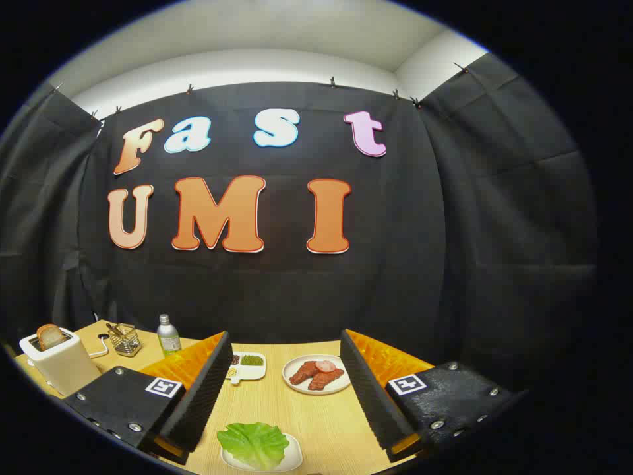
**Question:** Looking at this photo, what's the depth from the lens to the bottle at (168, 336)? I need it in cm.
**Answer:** 39.8 cm

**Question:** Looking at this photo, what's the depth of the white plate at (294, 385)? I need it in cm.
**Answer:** 39.2 cm

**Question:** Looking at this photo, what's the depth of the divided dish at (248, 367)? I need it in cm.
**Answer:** 46.5 cm

